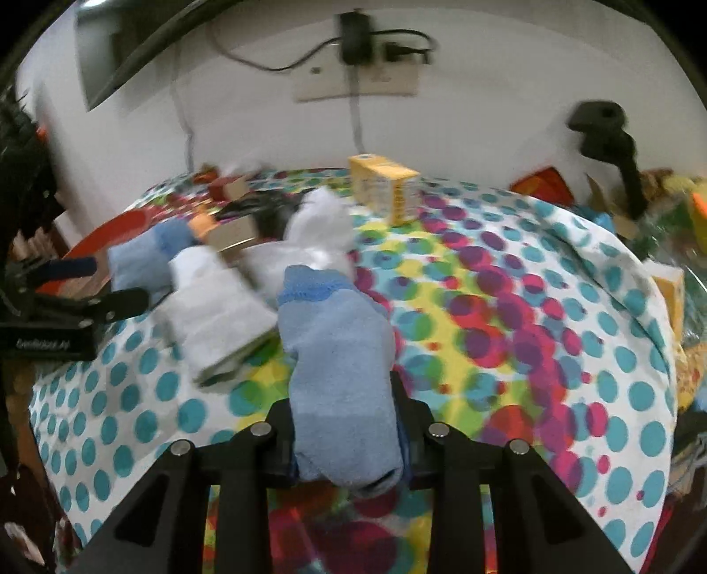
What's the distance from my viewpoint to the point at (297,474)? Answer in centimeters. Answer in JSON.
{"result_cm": 6.9}
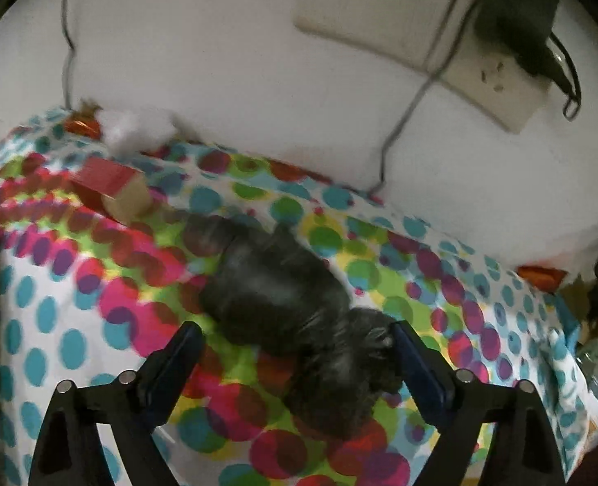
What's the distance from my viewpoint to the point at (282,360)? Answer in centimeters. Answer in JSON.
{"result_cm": 11.9}
